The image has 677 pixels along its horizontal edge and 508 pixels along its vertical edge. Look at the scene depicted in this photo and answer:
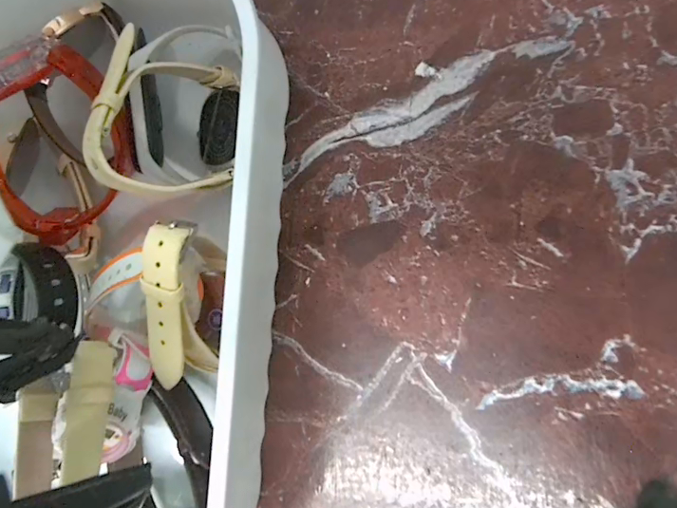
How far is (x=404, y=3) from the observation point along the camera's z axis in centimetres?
25.7

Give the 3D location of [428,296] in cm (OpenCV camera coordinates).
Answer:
(3.5, 1.3, 25.9)

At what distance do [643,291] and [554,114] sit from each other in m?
0.067

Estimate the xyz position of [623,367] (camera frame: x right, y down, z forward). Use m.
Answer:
(0.101, 0.035, 0.243)

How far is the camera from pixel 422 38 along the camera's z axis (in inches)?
10.07

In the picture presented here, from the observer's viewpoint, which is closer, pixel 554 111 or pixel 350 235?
pixel 554 111

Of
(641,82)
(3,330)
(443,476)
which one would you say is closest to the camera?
(3,330)

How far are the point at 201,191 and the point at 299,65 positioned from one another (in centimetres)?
6.6

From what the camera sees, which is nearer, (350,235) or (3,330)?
(3,330)

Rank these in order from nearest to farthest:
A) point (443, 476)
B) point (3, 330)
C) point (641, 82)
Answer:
point (3, 330) < point (641, 82) < point (443, 476)

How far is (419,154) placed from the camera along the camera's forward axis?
25.8 cm

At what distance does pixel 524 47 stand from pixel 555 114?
27mm

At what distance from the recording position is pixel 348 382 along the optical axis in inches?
10.59

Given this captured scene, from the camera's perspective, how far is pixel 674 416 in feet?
0.785

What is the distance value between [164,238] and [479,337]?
0.405ft

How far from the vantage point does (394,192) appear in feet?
0.856

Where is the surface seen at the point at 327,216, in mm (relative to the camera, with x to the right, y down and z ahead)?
(-5, -16, 269)

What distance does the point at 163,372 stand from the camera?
23.8cm

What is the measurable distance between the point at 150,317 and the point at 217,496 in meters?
0.059

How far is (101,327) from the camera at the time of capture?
261 mm

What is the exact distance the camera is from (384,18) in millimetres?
259

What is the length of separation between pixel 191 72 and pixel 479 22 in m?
0.120

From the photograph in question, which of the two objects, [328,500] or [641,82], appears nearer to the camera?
[641,82]
